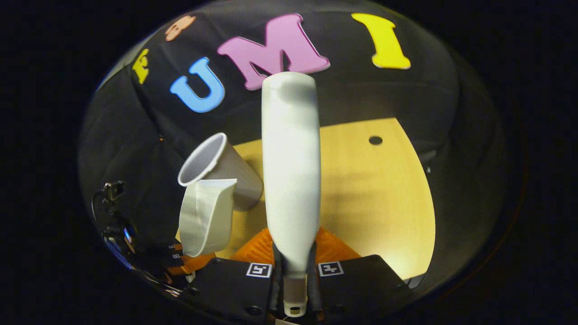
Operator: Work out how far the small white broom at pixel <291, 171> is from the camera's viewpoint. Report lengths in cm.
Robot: 8.3 cm
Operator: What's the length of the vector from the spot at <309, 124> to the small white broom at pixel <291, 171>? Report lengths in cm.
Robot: 3.3 cm
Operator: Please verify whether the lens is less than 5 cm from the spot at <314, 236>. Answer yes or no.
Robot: no
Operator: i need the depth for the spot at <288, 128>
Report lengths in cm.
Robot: 7.9 cm
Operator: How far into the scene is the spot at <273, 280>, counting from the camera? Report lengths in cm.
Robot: 6.1 cm
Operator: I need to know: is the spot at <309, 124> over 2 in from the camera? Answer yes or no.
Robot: yes
